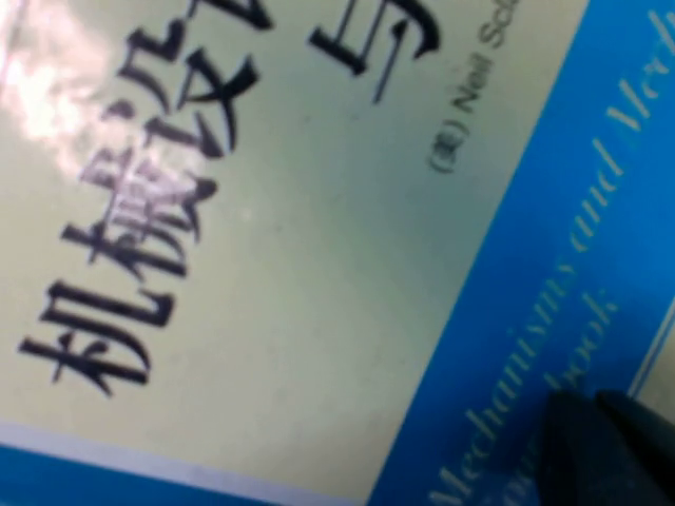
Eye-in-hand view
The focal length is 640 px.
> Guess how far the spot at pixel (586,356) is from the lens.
4.3 in.
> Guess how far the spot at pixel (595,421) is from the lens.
4.0 in.
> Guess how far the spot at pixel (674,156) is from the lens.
4.1 in.
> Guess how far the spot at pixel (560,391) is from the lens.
4.4 in.
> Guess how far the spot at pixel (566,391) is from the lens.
4.4 in.
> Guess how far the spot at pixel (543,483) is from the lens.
4.6 in.
